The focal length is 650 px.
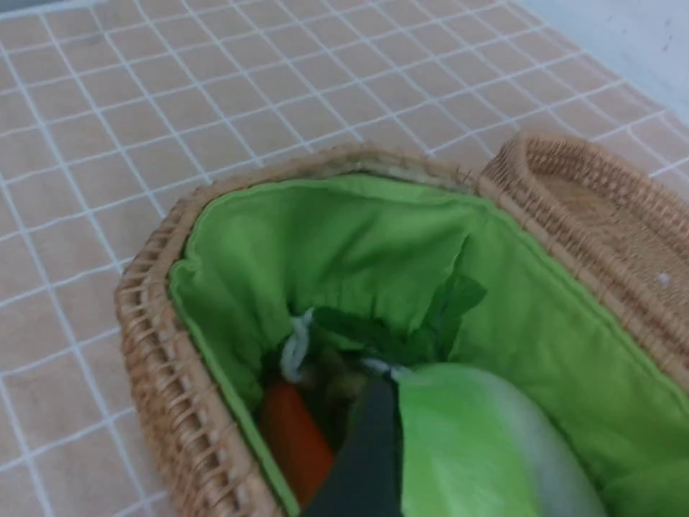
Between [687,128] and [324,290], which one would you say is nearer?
[324,290]

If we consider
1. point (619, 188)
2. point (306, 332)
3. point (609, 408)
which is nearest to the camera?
point (609, 408)

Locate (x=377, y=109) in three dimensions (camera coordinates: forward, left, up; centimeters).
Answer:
(52.8, -2.7, 12.0)

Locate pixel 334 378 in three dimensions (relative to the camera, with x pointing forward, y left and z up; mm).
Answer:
(296, 5, -55)

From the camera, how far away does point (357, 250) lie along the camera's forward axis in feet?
0.93

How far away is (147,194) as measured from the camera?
1.424 ft

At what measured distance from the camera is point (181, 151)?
1.530 ft

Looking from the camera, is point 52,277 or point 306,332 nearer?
point 306,332

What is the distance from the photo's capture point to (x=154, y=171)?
1.475 feet

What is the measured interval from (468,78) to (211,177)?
10.01 inches

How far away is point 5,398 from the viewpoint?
1.080 feet

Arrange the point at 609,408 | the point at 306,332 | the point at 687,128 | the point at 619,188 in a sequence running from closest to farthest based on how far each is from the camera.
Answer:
the point at 609,408, the point at 306,332, the point at 619,188, the point at 687,128

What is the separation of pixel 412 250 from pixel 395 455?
0.20 m

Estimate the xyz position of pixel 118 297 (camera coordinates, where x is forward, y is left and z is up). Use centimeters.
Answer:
(22.3, 7.8, -1.3)

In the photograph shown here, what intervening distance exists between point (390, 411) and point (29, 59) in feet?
1.72

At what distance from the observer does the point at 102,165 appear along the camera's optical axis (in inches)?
17.63

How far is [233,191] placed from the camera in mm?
251

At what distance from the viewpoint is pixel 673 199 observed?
0.45 m

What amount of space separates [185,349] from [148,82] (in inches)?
14.44

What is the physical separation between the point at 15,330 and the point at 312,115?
0.881ft

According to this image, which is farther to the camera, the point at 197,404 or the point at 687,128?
the point at 687,128

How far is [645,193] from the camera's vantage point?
0.45m

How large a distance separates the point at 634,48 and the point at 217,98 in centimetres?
36.0
